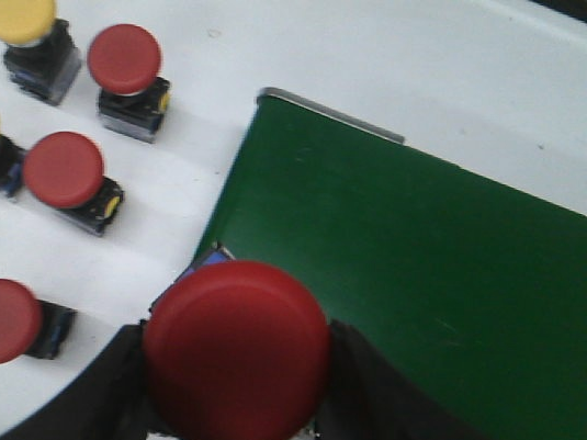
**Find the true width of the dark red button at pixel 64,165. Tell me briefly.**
Approximately 37 mm.

